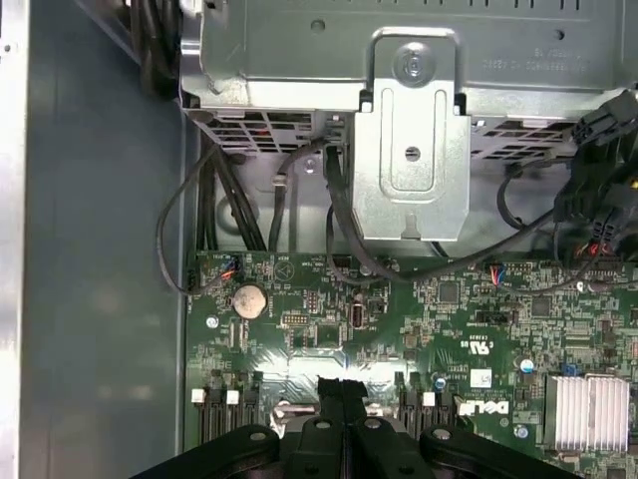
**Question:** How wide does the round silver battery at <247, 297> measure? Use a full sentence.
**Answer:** For the round silver battery at <247, 297>, the width is 2.2 cm.

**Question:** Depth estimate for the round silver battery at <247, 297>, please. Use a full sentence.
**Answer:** Seen from the camera, the round silver battery at <247, 297> lies at a depth of 24.1 cm.

